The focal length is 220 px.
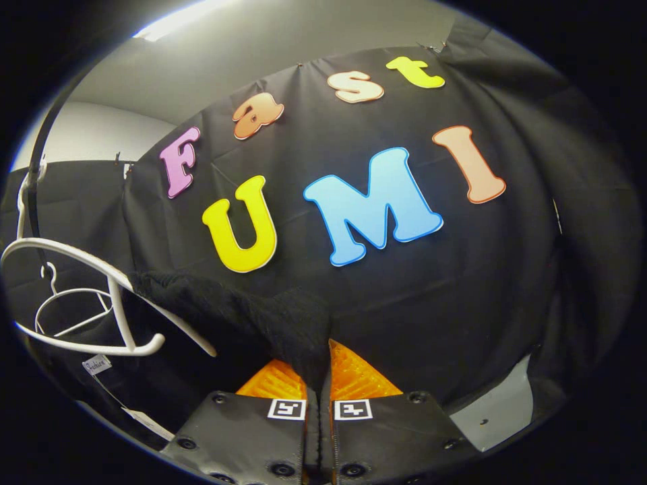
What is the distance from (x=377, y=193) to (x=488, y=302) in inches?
19.02

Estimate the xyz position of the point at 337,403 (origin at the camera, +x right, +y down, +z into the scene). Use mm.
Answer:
(6, 69, 60)

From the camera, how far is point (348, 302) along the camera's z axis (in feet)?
1.77

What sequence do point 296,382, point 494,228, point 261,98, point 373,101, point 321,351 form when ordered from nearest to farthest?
point 296,382 → point 321,351 → point 494,228 → point 373,101 → point 261,98

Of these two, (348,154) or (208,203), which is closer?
(348,154)

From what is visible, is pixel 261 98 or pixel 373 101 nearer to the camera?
pixel 373 101

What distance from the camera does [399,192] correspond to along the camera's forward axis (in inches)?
20.80

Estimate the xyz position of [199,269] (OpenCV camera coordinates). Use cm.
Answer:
(-43.3, 10.3, 65.9)

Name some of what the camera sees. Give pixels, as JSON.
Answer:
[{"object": "small white label", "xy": [97, 364]}, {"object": "hanger", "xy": [89, 296]}, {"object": "long tag", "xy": [150, 422]}]

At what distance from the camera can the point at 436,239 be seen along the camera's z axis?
1.640 feet

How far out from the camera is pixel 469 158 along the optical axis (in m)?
0.46

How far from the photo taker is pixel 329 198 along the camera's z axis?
0.58 m

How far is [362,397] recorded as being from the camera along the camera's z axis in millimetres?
68

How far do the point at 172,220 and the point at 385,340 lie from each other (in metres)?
0.90

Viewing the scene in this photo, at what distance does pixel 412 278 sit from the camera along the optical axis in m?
0.51

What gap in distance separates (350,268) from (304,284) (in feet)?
0.44

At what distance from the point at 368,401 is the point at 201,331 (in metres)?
0.11

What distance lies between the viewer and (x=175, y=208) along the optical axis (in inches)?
28.47
